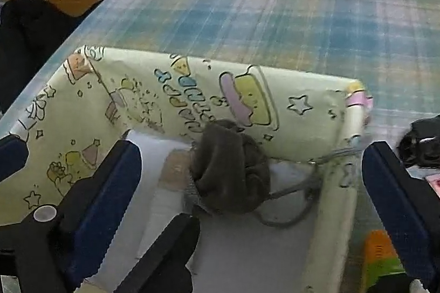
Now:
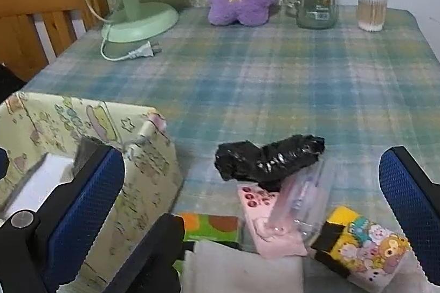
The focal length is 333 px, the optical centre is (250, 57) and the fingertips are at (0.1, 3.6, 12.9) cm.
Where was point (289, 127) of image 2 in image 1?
out of view
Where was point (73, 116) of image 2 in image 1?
[188, 87]
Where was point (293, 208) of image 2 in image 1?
out of view
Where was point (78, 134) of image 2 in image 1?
[195, 113]
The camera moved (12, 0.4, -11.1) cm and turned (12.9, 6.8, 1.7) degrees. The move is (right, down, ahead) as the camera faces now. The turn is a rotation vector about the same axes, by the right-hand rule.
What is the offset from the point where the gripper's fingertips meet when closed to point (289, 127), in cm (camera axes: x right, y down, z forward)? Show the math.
In image 1: out of view, so can't triangulate
Estimated depth: about 38.7 cm
Right of the camera = (x - centre x) * depth / focal length = (289 - 250) * 38.7 / 333 = 4.5 cm
Down from the camera = (y - centre y) * depth / focal length = (127 - 57) * 38.7 / 333 = 8.1 cm
From the fingertips = (right, down, depth) - fingertips = (4.5, 8.1, 38.7) - (0.1, 3.6, 12.9) = (4.4, 4.5, 25.8) cm
Between the fingers? no
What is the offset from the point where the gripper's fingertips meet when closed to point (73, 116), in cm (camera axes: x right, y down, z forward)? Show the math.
In image 1: (188, 87)
Lens distortion: too large to triangulate
Estimated depth: about 29.9 cm
Right of the camera: about -18.0 cm
Down from the camera: about 6.0 cm
From the fingertips = (right, down, depth) - fingertips = (-18.0, 6.0, 29.9) - (0.1, 3.6, 12.9) = (-18.1, 2.4, 17.0) cm
Between the fingers? no
